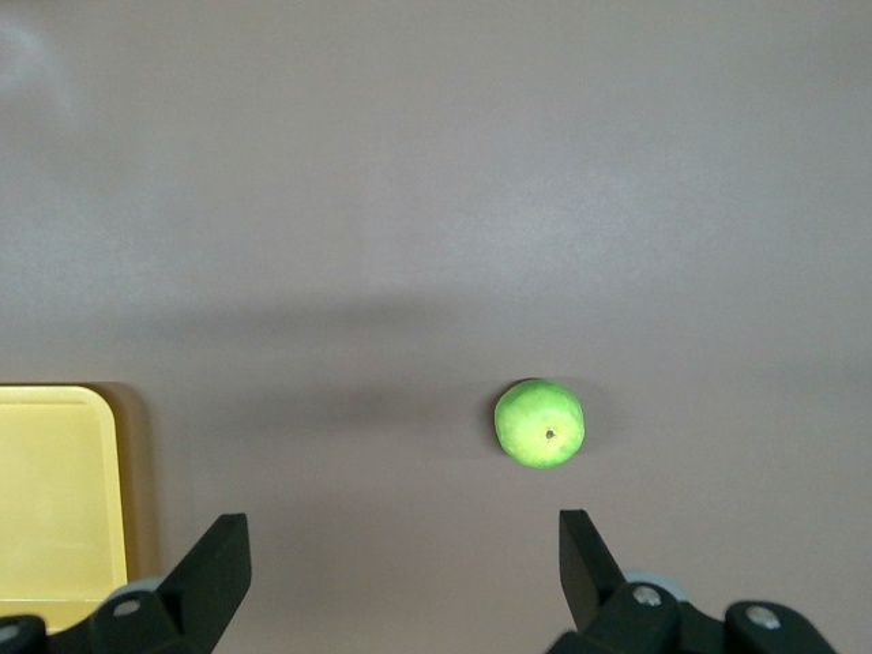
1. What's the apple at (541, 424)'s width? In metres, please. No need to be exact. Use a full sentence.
The apple at (541, 424) is roughly 0.08 metres across.
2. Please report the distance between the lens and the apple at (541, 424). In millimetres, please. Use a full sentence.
The range from the camera to the apple at (541, 424) is 445 millimetres.
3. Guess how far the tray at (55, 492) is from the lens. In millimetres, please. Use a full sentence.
The tray at (55, 492) is at a depth of 541 millimetres.
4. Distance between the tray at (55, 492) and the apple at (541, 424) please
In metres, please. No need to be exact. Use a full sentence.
The distance separating the tray at (55, 492) and the apple at (541, 424) is roughly 0.50 metres.
